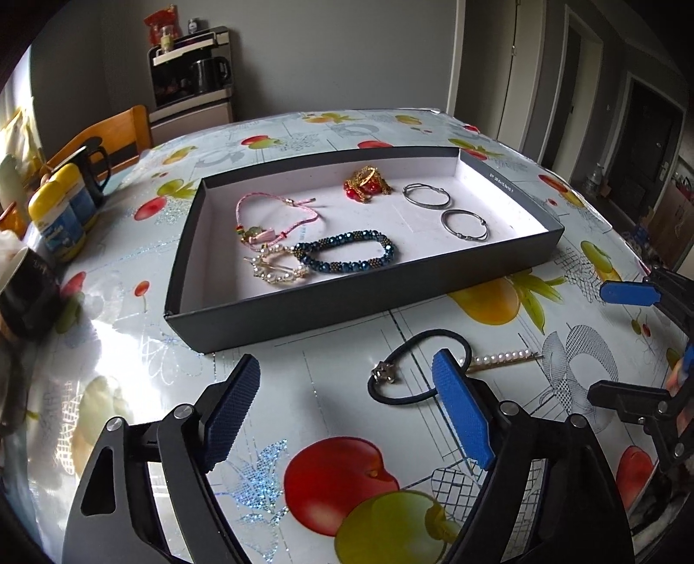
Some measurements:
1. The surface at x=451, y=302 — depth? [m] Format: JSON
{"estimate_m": 0.172}
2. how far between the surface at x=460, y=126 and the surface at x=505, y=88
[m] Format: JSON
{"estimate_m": 1.993}
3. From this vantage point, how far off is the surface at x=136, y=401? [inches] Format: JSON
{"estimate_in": 4.6}
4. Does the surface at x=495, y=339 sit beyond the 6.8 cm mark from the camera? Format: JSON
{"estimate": true}
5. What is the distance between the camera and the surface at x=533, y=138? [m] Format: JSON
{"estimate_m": 1.666}
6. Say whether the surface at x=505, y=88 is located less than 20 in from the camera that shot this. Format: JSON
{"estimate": false}
